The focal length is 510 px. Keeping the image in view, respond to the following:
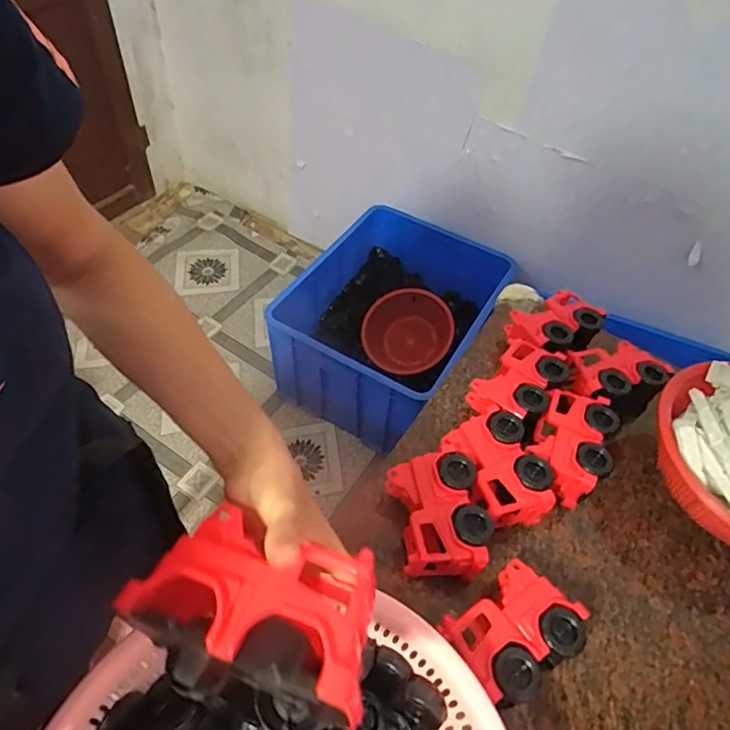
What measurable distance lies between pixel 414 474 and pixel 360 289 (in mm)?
1037

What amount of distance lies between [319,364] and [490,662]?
852 mm

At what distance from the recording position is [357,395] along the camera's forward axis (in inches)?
50.01

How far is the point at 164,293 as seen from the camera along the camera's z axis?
1.251ft

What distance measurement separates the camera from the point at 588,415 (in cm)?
73.6

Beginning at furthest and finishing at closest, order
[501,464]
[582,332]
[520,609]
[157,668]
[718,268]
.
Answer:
1. [718,268]
2. [582,332]
3. [501,464]
4. [520,609]
5. [157,668]

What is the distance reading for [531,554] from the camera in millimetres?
678

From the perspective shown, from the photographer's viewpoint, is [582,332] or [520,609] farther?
[582,332]

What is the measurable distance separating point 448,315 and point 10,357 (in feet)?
4.724

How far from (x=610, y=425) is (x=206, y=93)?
176.7cm

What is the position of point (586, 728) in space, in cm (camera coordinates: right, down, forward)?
(24.2, 39.7, 56.0)

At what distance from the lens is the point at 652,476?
2.556 ft

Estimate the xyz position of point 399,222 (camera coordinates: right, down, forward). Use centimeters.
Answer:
(10.8, -44.6, 160.6)

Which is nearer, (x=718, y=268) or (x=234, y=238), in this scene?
(x=718, y=268)

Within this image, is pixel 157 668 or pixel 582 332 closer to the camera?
pixel 157 668

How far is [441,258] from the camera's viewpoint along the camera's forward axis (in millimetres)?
1629

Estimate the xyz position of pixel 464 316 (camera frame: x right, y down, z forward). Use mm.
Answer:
(341, -166, 1761)

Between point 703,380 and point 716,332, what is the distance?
894mm

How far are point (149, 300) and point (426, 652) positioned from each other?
1.291 ft

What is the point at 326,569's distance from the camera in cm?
32.2

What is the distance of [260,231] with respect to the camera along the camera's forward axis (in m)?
2.013

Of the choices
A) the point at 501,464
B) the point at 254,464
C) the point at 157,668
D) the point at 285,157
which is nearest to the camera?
the point at 254,464

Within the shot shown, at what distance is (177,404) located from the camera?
0.393 m
